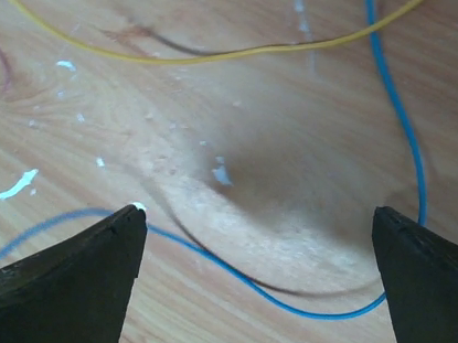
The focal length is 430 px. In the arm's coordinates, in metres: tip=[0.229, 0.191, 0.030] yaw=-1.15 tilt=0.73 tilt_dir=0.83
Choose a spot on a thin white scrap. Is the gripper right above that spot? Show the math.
Thin white scrap: at (29, 174)
Going straight down, the gripper lands at: (260, 201)
Offset right in the image: about -0.118 m
Offset up in the image: about 0.000 m
Image right, in the arm's axes = (cos(yaw), sin(yaw)) = (cos(-1.15), sin(-1.15)) = (0.408, -0.913)
Image up, in the arm's axes = (-sin(yaw), cos(yaw)) = (0.913, 0.408)
Move = offset right * image right + offset up * image up = -0.118 * (0.408, -0.913) + 0.000 * (0.913, 0.408) = (-0.048, 0.108) m
New position = tip + move = (0.229, 0.191) + (-0.048, 0.108) = (0.181, 0.299) m
Distance to move = sqrt((-0.048)^2 + 0.108^2) = 0.118 m
Lined up (within 0.02 m)? 0.118 >= 0.02, so no
